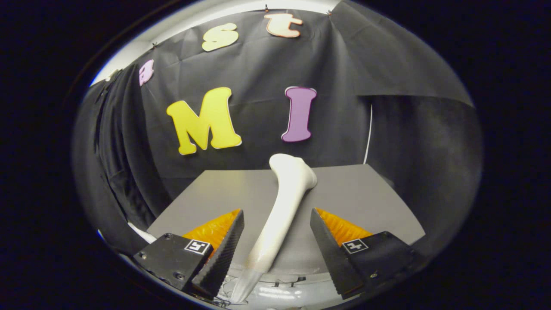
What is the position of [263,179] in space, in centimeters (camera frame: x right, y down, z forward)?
(-3.5, 5.8, 30.5)

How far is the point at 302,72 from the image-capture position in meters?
0.481

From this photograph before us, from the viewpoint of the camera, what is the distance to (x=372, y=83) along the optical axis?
35.1 cm

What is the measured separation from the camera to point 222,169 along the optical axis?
2.150ft

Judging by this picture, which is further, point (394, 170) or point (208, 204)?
point (394, 170)

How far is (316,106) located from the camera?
54.8 cm

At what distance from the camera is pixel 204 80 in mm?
467

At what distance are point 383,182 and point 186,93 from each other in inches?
32.14

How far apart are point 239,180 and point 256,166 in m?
0.355

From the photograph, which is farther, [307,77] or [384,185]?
[307,77]

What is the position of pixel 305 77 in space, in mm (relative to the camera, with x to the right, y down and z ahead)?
(113, -386, 492)

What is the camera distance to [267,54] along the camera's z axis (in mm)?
436

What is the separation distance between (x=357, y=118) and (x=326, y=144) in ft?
0.676

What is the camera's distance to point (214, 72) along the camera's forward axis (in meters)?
0.456

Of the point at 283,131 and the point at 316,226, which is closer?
the point at 316,226

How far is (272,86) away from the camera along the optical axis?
508 millimetres

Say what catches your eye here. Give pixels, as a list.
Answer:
- thin white cord (369, 133)
- glossy white ledge (284, 295)
- white garment steamer (289, 185)

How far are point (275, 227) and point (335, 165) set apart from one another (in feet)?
1.980
